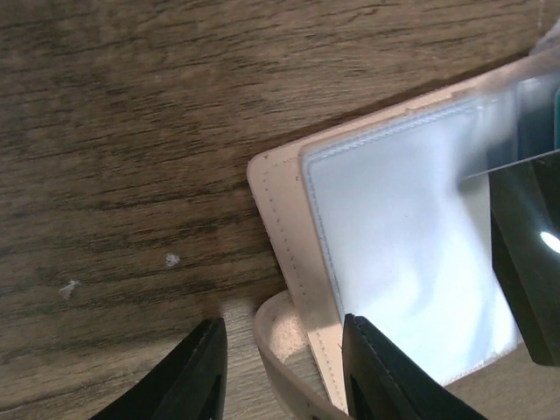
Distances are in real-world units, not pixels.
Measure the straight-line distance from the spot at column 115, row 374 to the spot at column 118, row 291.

Somewhere around 0.027 m.

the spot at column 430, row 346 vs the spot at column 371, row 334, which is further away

The spot at column 430, row 346 is further away.

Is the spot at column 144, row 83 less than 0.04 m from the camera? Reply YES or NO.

NO

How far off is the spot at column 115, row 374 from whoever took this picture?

The camera is 0.098 m from the spot at column 115, row 374.

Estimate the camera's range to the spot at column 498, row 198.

0.103 m, roughly.

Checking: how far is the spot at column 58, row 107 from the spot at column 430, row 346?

It's about 0.128 m.

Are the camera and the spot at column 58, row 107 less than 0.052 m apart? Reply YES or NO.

NO

